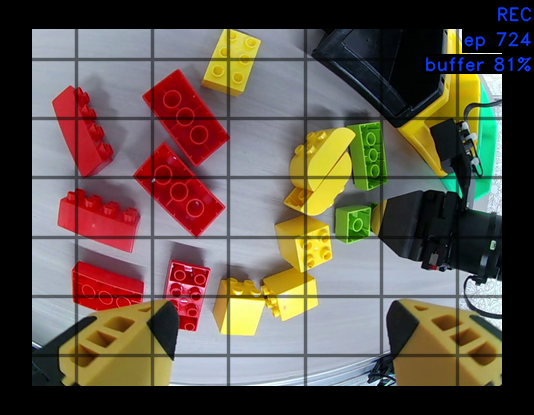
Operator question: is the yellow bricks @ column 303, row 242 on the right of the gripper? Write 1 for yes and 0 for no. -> 1
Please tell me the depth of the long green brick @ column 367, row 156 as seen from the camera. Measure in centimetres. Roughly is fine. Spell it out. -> twenty-two centimetres
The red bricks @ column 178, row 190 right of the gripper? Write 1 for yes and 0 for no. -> 0
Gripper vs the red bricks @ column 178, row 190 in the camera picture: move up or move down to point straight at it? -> up
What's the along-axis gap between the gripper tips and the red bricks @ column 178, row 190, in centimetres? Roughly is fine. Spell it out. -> nine centimetres
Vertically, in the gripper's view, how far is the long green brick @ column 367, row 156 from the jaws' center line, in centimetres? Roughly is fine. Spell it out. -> up by two centimetres
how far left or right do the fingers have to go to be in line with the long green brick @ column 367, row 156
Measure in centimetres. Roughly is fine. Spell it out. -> right by nine centimetres
